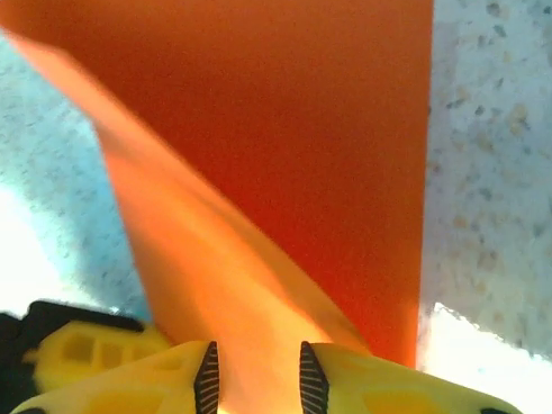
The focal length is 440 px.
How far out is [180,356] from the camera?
0.081 metres

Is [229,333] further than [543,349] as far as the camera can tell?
Yes

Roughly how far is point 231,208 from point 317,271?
2.8 cm

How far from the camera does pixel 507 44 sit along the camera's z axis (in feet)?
0.258

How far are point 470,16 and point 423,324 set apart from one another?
0.221 feet

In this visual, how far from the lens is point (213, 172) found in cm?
11.5

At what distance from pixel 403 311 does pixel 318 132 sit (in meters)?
0.047

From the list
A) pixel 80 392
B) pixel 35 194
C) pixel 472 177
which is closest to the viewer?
pixel 80 392

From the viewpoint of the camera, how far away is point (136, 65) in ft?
0.382

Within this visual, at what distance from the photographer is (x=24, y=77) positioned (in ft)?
0.536

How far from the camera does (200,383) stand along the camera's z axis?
7.2cm

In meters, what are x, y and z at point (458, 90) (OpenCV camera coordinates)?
(0.035, -0.022, 0.085)

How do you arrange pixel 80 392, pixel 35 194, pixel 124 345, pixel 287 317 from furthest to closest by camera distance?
pixel 35 194 > pixel 124 345 > pixel 287 317 > pixel 80 392

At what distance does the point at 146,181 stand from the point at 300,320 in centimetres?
6.0

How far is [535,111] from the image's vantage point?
0.080m

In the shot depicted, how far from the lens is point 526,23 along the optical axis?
0.076 meters

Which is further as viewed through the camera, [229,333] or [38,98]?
[38,98]

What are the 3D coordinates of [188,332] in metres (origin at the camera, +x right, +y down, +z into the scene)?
(-0.030, 0.043, 0.151)

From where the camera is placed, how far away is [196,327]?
0.147 m

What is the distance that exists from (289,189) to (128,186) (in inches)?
2.30

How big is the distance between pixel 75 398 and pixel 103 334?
89 mm

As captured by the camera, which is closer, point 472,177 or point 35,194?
point 472,177

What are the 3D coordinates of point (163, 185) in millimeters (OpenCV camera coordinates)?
(-32, -6, 125)
